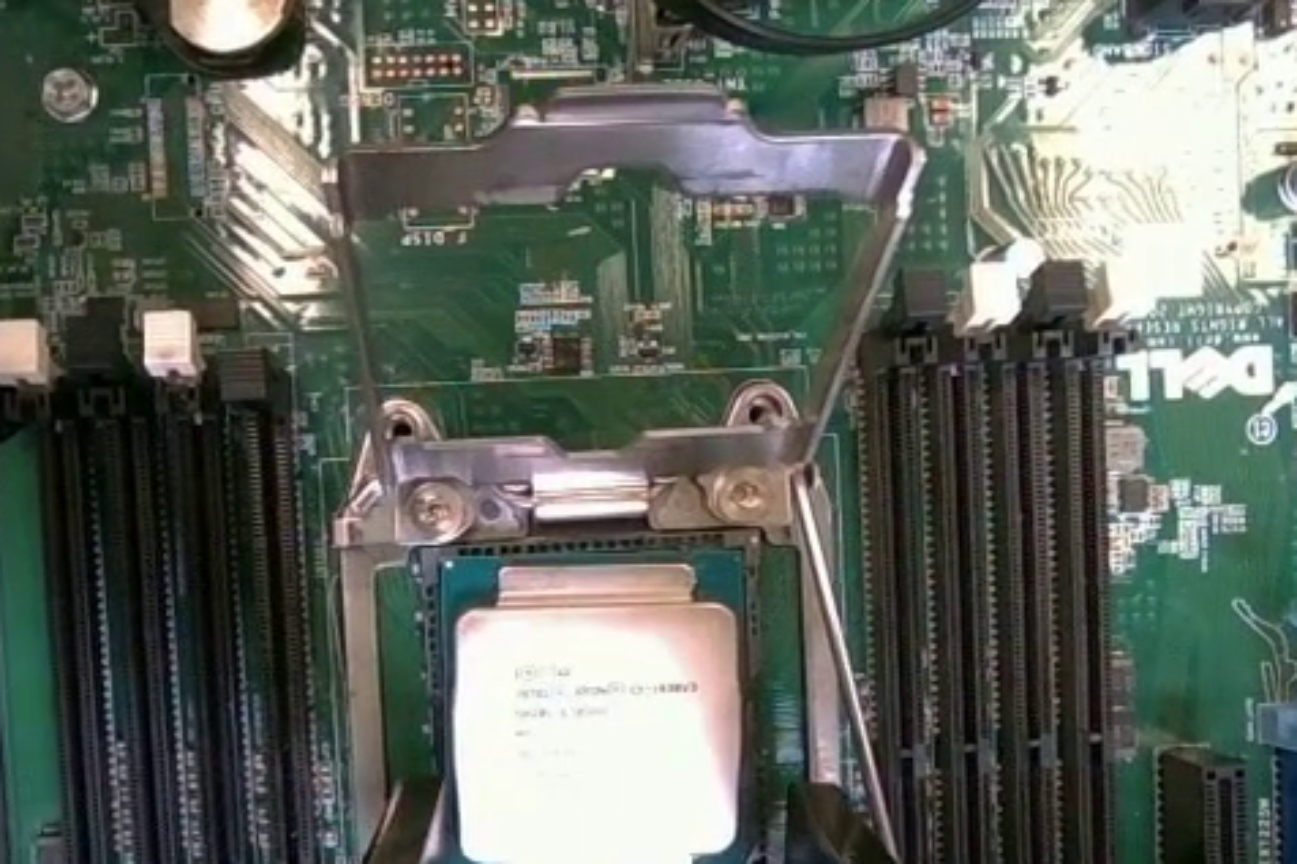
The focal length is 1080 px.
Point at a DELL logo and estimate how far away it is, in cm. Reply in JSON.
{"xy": [1194, 372], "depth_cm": 17.1}
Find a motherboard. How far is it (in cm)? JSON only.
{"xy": [562, 303], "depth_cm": 16.5}
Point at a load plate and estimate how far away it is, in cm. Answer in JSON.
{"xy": [625, 153], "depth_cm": 10.5}
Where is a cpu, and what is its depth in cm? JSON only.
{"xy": [592, 739], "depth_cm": 15.9}
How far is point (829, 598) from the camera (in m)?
0.164
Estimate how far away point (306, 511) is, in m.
0.163
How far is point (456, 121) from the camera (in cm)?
16.3
